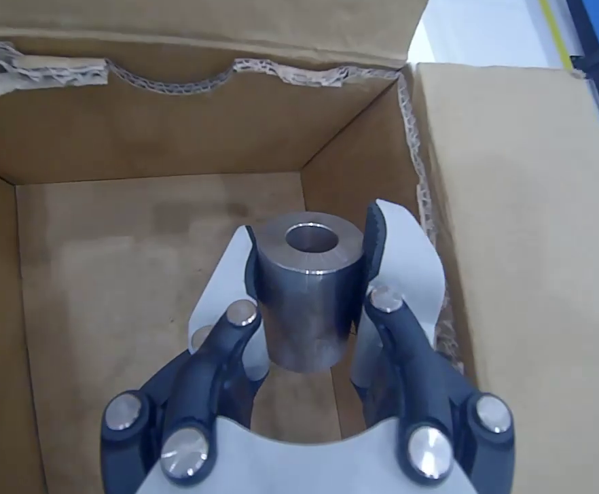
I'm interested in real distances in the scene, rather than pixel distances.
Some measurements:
Question: What is the distance between point [544, 1] and point [215, 214], measured point to point? Reply in plain English.
Answer: My estimate is 224 cm.

Question: camera to point [514, 154] distance pls
Reply in plain English.
Answer: Its depth is about 17 cm.

Question: In this photo, does point [532, 249] lie less than 30 cm from the point the shot was taken from? Yes or no?
Answer: yes

Question: How far does the camera sit from point [505, 77]? Reply in plain English.
Answer: That's 17 cm.

